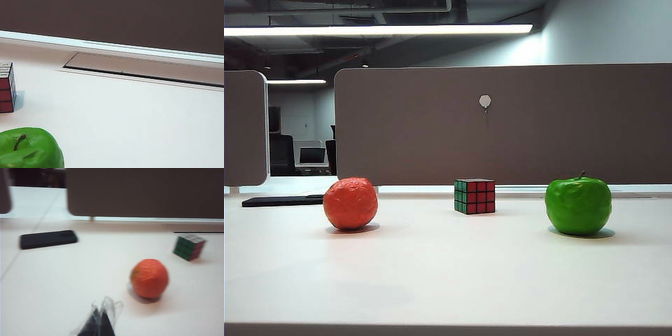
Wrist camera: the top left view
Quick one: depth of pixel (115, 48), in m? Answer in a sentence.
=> From the lens, pixel (115, 48) is about 0.707 m away.
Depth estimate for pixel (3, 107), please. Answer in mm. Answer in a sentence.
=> Pixel (3, 107) is at a depth of 437 mm.
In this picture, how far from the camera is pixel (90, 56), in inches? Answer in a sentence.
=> Along the camera's viewing axis, pixel (90, 56) is 26.1 in out.
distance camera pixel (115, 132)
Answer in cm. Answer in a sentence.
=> The estimated depth of pixel (115, 132) from the camera is 40.4 cm.
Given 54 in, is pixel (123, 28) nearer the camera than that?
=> yes
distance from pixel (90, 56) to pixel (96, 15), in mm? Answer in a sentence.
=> The distance from pixel (90, 56) to pixel (96, 15) is 94 mm.
